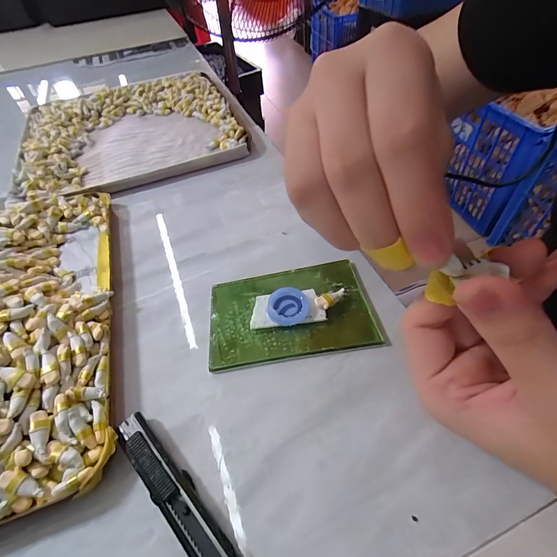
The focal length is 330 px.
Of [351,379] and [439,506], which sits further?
[351,379]

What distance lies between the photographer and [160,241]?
0.268 meters

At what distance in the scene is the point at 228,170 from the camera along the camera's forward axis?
328 millimetres

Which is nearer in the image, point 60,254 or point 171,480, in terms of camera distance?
point 171,480

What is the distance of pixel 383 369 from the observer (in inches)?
7.44

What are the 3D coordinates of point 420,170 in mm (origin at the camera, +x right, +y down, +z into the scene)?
(42, -32, 97)

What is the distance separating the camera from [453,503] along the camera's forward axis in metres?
0.147

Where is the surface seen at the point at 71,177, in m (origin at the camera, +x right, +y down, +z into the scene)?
(-0.209, -0.102, 0.328)

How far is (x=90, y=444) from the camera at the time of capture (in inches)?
6.45

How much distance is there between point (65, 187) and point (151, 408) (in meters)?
0.247

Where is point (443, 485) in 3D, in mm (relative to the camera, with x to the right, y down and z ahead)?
(77, 97, 152)

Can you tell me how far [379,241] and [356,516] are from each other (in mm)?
124

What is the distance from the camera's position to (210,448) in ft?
0.555

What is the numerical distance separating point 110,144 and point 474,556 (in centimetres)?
44.5

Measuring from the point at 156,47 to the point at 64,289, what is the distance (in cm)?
54.1

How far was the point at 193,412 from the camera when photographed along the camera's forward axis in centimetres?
18.1

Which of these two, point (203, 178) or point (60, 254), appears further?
point (203, 178)

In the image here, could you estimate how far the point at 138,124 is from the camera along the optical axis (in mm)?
398

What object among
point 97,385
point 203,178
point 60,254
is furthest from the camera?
point 203,178

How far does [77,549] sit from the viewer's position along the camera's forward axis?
146 millimetres

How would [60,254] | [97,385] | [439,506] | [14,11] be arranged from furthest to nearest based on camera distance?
[14,11]
[60,254]
[97,385]
[439,506]

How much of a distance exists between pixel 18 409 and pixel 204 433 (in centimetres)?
9.4

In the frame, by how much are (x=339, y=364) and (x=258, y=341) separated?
0.050 metres
